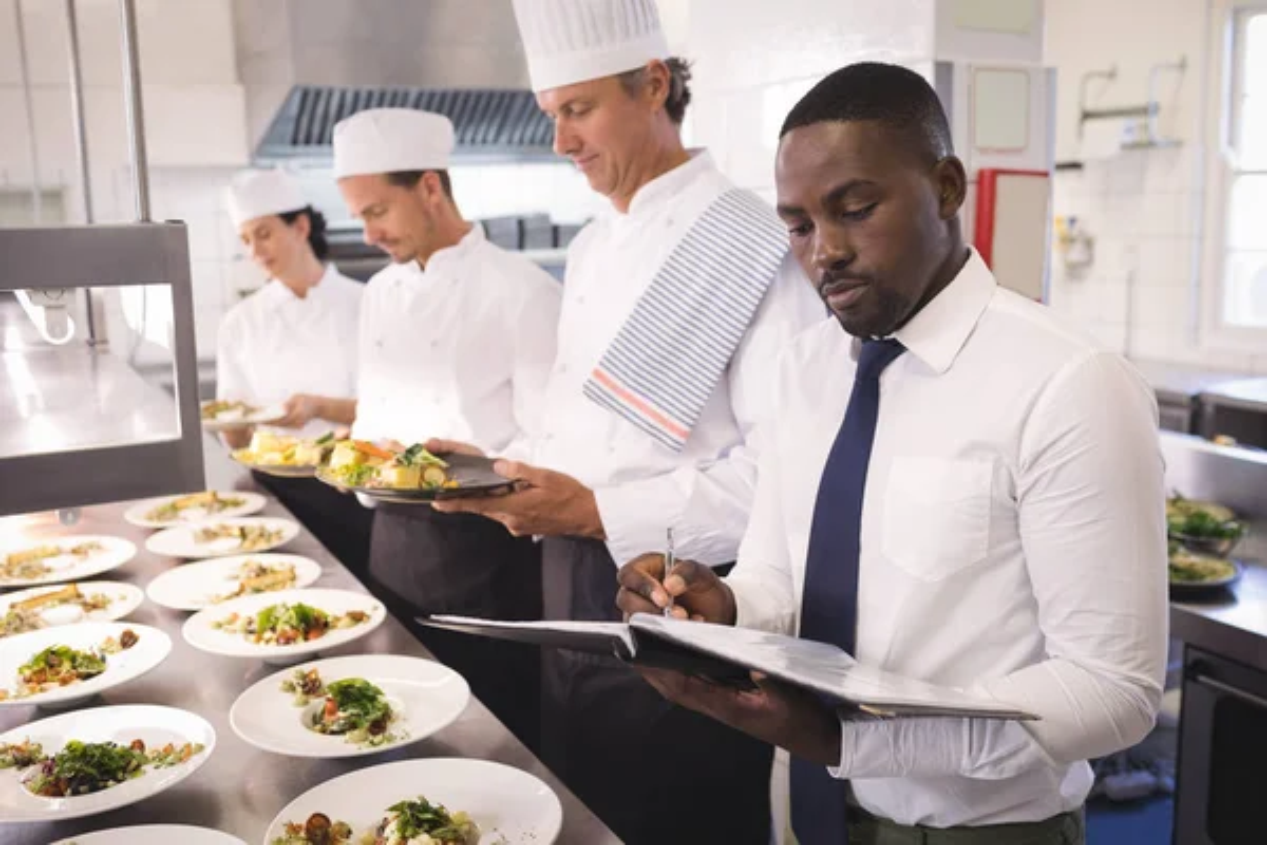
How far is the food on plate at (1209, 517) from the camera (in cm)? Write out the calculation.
Edge pixels: (1167, 521), (1242, 525)
Physical size ~ 19.6 cm
Size in pixels = sqrt((1242 - 1167)**2 + (525 - 521)**2) = 75 px
Focal length ~ 1160 px
Depth = focal length * physical size / size in pixels = 1160 * 19.6 / 75 = 303.1 cm
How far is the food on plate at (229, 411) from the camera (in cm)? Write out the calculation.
Edge pixels: (200, 410), (257, 410)
Physical size ~ 19.6 cm
Size in pixels = 257 - 200 = 57 px
Depth = focal length * physical size / size in pixels = 1160 * 19.6 / 57 = 398.9 cm
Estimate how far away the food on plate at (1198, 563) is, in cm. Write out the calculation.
Edge pixels: (1168, 564), (1235, 566)
Physical size ~ 16.2 cm
Size in pixels = sqrt((1235 - 1168)**2 + (566 - 564)**2) = 67 px
Depth = focal length * physical size / size in pixels = 1160 * 16.2 / 67 = 280.5 cm
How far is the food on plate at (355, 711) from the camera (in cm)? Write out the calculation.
Edge pixels: (305, 714), (394, 713)
Physical size ~ 13.4 cm
Size in pixels = sqrt((394 - 305)**2 + (714 - 713)**2) = 89 px
Depth = focal length * physical size / size in pixels = 1160 * 13.4 / 89 = 174.7 cm
